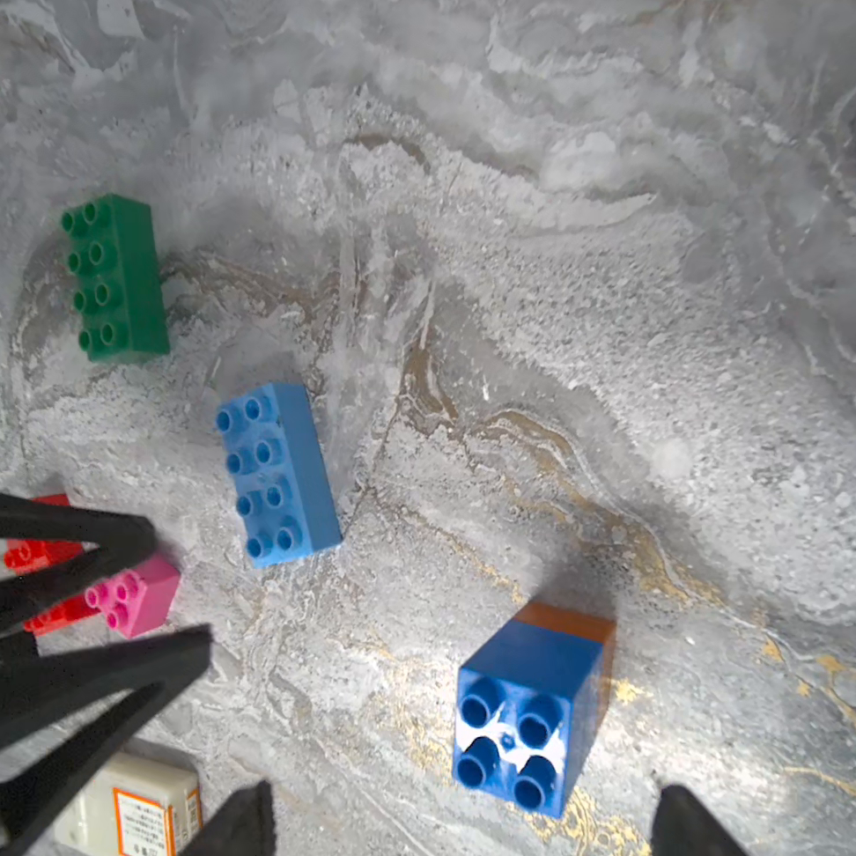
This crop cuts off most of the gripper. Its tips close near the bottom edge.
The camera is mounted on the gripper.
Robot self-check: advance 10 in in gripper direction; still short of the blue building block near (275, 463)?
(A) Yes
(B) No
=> (B) No
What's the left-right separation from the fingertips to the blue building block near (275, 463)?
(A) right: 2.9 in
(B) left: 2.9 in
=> (B) left: 2.9 in
